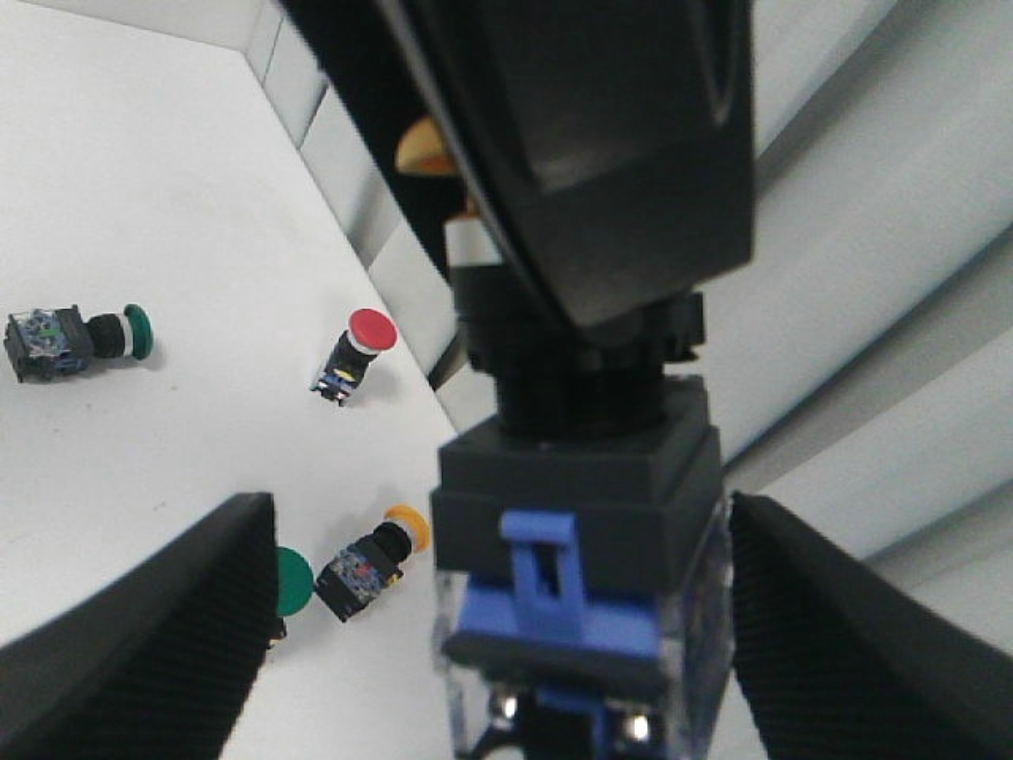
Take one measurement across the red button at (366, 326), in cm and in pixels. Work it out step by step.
Real span ≈ 3.8 cm
Edge pixels: (349, 321), (397, 337)
Span in pixels = sqrt((397 - 349)^2 + (337 - 321)^2) = 51 px
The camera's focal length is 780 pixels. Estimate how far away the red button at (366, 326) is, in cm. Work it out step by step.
Depth = focal length * real span / span in pixels = 780 * 3.8 / 51 = 58.1 cm
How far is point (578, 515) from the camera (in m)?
0.084
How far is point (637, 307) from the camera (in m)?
0.085
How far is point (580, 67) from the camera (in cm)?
6.6
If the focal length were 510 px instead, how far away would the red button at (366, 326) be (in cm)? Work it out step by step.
Depth = focal length * real span / span in pixels = 510 * 3.8 / 51 = 38.0 cm
